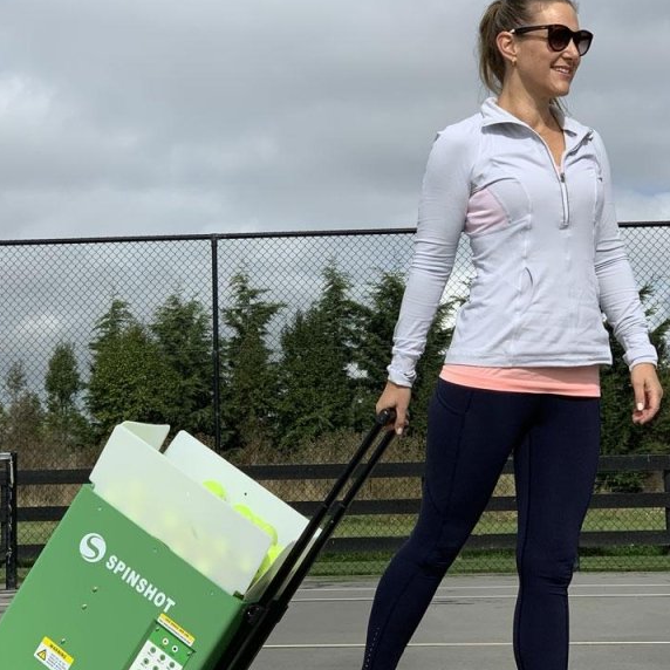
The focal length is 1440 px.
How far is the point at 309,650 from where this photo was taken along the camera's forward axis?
21.9 feet

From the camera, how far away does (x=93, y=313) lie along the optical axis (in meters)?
12.2

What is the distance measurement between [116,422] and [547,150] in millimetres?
9101

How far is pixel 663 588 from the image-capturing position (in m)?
9.98

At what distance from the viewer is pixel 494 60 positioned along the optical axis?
3.78 m

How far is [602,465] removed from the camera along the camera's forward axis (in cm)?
1233

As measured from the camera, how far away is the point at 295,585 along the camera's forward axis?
3670 millimetres

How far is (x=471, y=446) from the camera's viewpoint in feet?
11.6

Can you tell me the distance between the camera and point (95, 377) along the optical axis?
12.3m

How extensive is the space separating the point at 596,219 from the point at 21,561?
9564 mm

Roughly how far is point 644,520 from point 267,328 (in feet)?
11.9

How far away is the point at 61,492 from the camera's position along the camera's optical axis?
12.5 m

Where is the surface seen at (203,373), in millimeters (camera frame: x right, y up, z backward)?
(-1114, -322, -12161)

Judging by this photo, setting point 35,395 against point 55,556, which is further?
point 35,395

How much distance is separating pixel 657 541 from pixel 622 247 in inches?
350

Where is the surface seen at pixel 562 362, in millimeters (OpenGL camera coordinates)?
(554, -67, -3513)

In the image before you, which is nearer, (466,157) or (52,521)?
(466,157)

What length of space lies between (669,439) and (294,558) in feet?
31.3

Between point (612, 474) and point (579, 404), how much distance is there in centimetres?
927

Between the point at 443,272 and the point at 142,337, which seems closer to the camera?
the point at 443,272

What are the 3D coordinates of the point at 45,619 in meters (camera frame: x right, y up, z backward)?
(-0.72, -0.70, -3.54)
